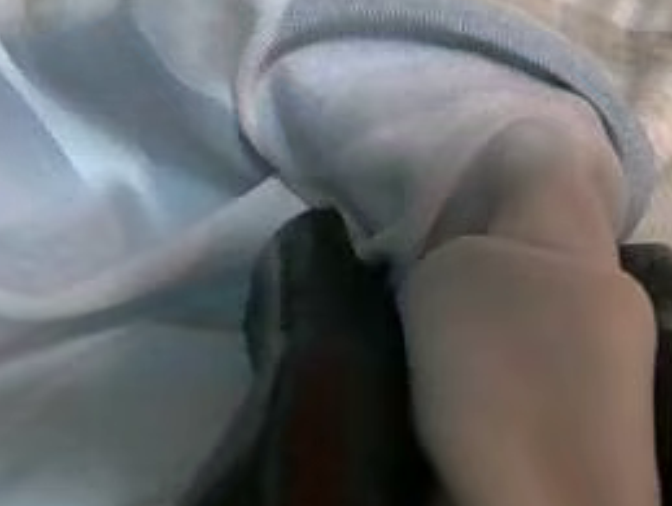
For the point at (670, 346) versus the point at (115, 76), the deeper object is the point at (115, 76).
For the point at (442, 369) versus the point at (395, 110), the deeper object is the point at (395, 110).
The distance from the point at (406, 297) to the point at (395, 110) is 2.3 centimeters.
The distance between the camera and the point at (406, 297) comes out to 7.4 centimeters.
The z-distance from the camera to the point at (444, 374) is 6.5 centimeters.
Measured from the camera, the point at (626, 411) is 6.2 centimeters away.
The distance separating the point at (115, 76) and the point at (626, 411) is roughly 7.2 centimeters.
